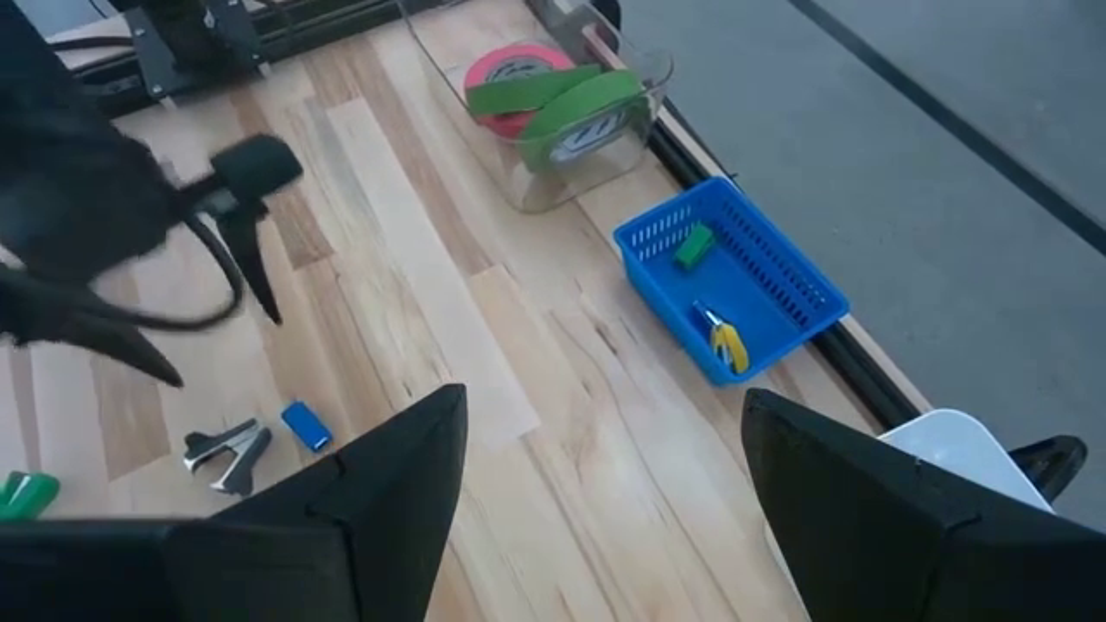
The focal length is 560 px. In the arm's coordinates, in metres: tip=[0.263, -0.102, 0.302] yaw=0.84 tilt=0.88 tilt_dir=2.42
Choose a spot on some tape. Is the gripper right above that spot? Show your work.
Tape: pixel (562, 135)
Spot straight below the gripper: (575, 568)
Gap right in the image ≈ -0.008 m
Gap up in the image ≈ 0.313 m
Image right, in the arm's axes = (cos(yaw), sin(yaw)) = (cos(0.84), sin(0.84)) = (0.667, 0.745)
Image up, in the arm's axes = (-sin(yaw), cos(yaw)) = (-0.745, 0.667)
Move = gap right · image right + gap up · image up = -0.008 · (0.667, 0.745) + 0.313 · (-0.745, 0.667) = (-0.239, 0.203) m
Goal = tip + move = (0.263, -0.102) + (-0.239, 0.203) = (0.024, 0.101) m
Distance to move = √((-0.239)² + 0.203²) = 0.314 m
Lined up (within 0.02 m)? 0.314 ≥ 0.02, so no
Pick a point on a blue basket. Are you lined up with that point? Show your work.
Blue basket: pixel (754, 279)
Spot straight below the gripper: (575, 568)
Gap right in the image ≈ 0.155 m
Gap up in the image ≈ 0.225 m
Image right, in the arm's axes = (cos(yaw), sin(yaw)) = (cos(0.84), sin(0.84)) = (0.667, 0.745)
Image up, in the arm's axes = (-sin(yaw), cos(yaw)) = (-0.745, 0.667)
Move = gap right · image right + gap up · image up = 0.155 · (0.667, 0.745) + 0.225 · (-0.745, 0.667) = (-0.064, 0.266) m
Goal = tip + move = (0.263, -0.102) + (-0.064, 0.266) = (0.199, 0.164) m
Distance to move = √((-0.064)² + 0.266²) = 0.274 m
Lined up (within 0.02 m)? 0.274 ≥ 0.02, so no
